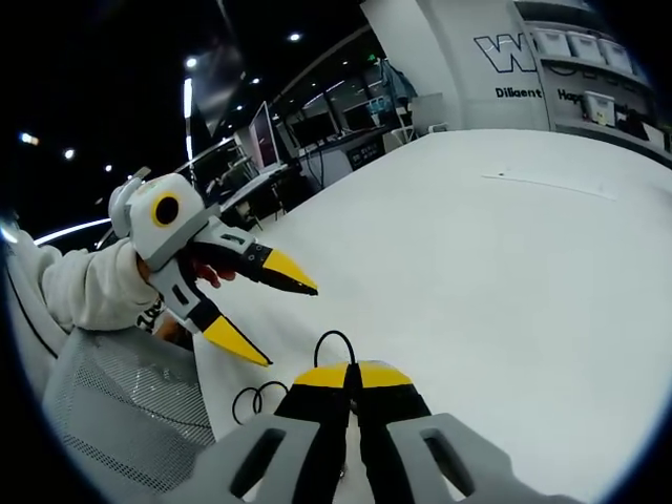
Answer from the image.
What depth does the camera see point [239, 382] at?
0.197 m
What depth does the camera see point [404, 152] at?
0.712 m
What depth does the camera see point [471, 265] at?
0.208 m
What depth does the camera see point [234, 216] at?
3.425 m
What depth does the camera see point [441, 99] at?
1.579 m
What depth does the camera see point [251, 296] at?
0.330 m
